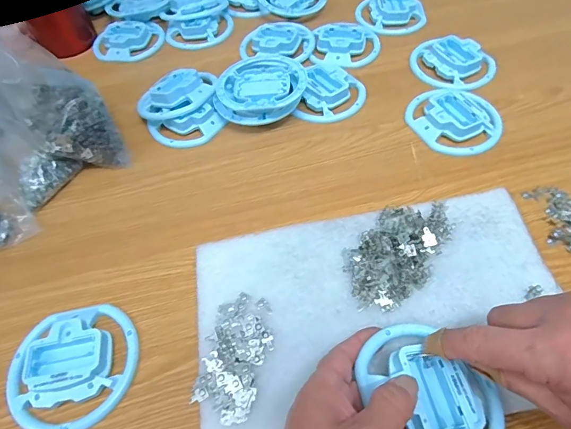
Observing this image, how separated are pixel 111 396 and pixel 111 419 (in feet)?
0.055

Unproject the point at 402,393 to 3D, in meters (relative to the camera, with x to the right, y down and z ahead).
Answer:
(0.072, 0.111, 0.242)

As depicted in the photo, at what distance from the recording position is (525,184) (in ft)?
1.343

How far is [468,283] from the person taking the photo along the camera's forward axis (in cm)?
33.8

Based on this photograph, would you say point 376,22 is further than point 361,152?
Yes

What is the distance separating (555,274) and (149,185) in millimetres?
407

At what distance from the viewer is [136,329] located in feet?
1.119

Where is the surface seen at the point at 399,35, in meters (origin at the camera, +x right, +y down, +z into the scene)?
(0.166, -0.260, 0.570)

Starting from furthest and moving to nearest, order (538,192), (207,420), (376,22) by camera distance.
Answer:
(376,22)
(538,192)
(207,420)

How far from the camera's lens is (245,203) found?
1.349 feet

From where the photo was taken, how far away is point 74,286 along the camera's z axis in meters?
0.372

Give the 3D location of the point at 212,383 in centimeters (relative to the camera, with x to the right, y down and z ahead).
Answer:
(-5.7, 13.0, 30.2)

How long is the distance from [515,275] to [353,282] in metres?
0.141

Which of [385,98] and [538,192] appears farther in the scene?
[385,98]

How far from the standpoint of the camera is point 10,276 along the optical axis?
0.381m

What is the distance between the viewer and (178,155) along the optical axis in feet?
1.495

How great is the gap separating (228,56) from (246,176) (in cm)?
24.3

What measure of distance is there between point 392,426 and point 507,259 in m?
0.207

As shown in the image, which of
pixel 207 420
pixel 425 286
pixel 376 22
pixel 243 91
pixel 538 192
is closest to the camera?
pixel 207 420

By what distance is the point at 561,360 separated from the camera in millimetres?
204

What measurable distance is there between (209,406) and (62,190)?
29.5 cm

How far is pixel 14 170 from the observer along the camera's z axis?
1.377 ft

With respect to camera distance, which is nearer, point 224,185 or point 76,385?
point 76,385
